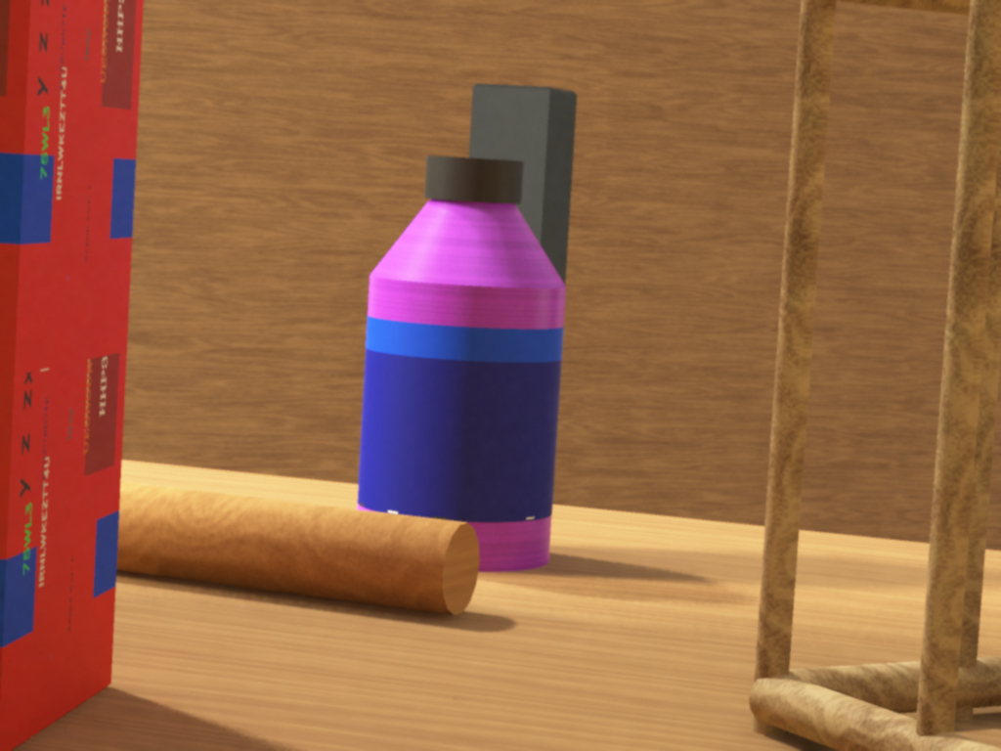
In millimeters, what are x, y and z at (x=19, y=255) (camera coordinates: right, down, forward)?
(-91, -23, 465)

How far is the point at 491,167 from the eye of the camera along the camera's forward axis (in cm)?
73.7

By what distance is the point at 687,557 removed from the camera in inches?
30.92

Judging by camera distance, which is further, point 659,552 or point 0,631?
point 659,552

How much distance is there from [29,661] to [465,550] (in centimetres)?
18.9

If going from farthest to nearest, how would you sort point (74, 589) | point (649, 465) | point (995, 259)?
point (649, 465) > point (995, 259) > point (74, 589)

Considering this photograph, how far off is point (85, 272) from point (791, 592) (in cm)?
16.7

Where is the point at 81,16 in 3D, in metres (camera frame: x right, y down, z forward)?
(-0.084, -0.072, 0.492)

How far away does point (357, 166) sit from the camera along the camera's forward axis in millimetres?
4189

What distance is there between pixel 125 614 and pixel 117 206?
0.146 meters

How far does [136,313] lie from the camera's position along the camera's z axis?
408.1 cm

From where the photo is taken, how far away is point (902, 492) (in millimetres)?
4624

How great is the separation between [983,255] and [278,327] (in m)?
3.717

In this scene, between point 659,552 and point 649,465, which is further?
point 649,465

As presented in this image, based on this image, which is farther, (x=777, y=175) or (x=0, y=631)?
(x=777, y=175)

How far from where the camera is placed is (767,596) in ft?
1.759

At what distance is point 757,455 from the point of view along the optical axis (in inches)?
177.53

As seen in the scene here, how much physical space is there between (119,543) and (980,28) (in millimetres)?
307

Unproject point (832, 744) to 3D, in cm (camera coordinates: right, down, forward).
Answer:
(7.0, 7.8, 51.5)

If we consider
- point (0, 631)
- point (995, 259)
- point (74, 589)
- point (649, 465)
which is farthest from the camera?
point (649, 465)

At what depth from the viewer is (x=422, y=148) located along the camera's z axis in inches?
166.40

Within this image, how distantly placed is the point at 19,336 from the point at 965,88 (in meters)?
0.190

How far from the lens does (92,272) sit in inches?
20.11
